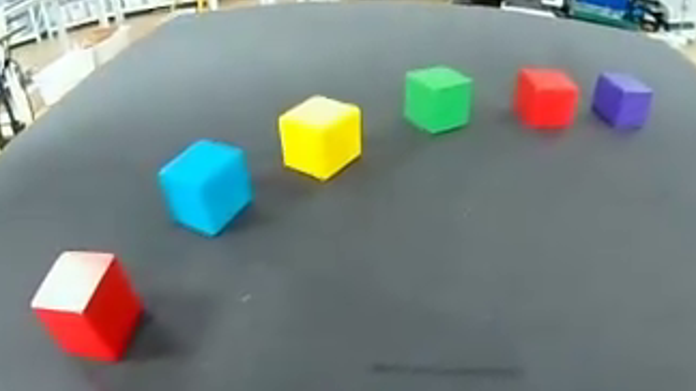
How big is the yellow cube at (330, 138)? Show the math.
True size ≈ 4.2 cm
Opposite edges: (282, 138), (361, 138)
Size in the image = 361 − 282 = 79 px
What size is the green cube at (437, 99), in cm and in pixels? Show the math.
True size ≈ 3.7 cm
Opposite edges: (407, 99), (469, 99)
Size in the image = 469 − 407 = 62 px
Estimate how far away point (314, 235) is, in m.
0.20
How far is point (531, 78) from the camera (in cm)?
26.5
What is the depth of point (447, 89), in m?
0.25
